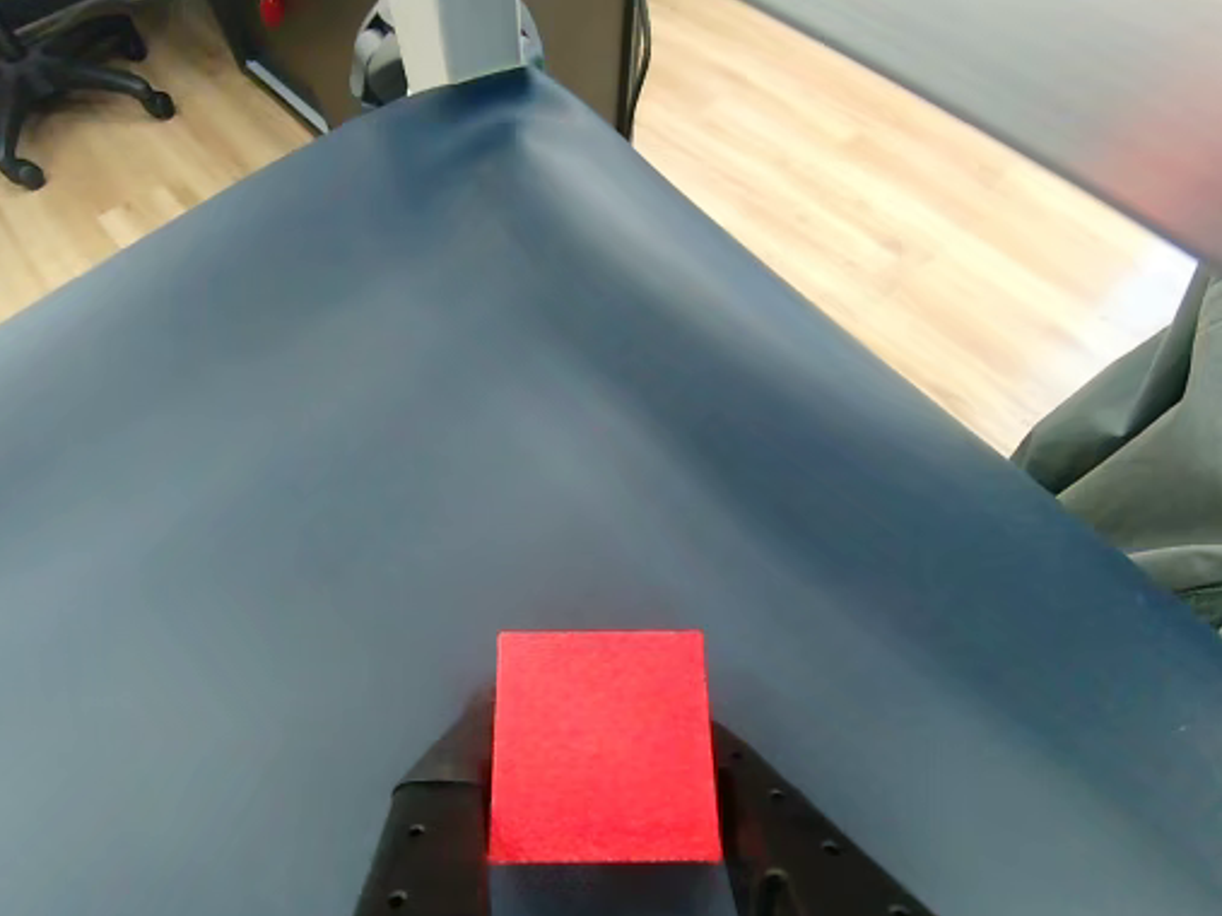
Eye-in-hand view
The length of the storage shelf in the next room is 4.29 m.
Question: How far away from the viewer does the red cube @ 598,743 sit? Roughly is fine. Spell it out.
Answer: eleven centimetres

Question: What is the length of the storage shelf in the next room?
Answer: 4.29 m

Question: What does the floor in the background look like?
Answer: The floor is light-coloured and looks like wood.

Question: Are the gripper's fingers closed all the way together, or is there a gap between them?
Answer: The fingers are partly open, with a gap between them.

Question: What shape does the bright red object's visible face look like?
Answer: Its visible face looks roughly square.

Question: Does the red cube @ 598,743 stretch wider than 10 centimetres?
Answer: no

